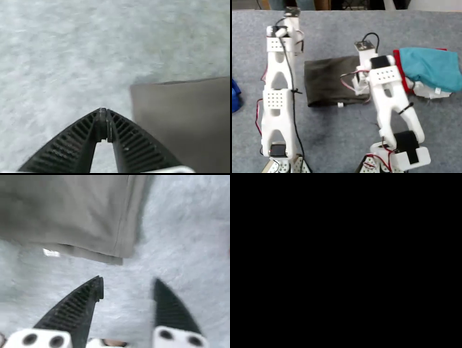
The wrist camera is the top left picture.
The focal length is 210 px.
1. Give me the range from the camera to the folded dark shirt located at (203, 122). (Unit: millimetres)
I'd estimate 192 mm.
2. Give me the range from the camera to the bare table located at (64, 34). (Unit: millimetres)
I'd estimate 178 mm.
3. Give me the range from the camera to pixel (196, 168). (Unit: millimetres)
I'd estimate 201 mm.
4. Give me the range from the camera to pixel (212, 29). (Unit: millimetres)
I'd estimate 174 mm.
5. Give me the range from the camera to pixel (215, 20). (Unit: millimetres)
I'd estimate 173 mm.
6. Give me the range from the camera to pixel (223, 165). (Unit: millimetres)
I'd estimate 201 mm.
